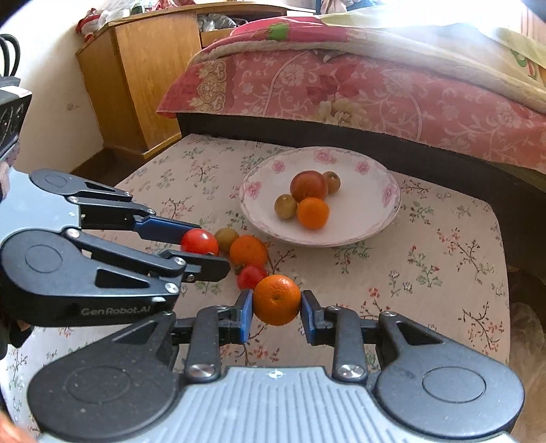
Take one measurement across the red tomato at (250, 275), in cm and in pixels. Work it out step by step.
True span ≈ 2.5 cm
Edges: (239, 288), (258, 268)
Apparent span = √((258 - 239)² + (288 - 268)²) = 28 px
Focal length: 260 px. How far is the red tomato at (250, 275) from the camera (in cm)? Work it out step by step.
Depth = focal length · true span / apparent span = 260 · 2.5 / 28 = 23.2 cm
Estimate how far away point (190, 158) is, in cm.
42.1
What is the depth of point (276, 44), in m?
0.319
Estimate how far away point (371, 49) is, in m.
0.258
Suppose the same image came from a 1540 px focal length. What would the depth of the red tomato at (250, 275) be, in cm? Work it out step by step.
Depth = focal length · true span / apparent span = 1540 · 2.5 / 28 = 137.5 cm
